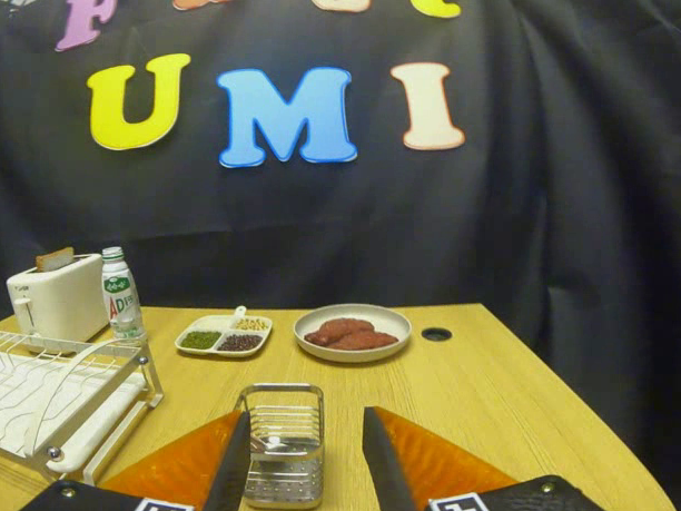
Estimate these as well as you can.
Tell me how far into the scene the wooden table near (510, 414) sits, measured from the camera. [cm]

Approximately 35.8 cm

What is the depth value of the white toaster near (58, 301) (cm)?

Approximately 46.4 cm

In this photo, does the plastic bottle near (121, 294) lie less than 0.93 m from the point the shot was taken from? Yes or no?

Yes

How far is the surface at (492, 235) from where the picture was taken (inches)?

Approximately 34.4 in

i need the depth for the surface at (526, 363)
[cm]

Approximately 48.2 cm

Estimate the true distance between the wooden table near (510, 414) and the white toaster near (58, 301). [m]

Approximately 0.686 m

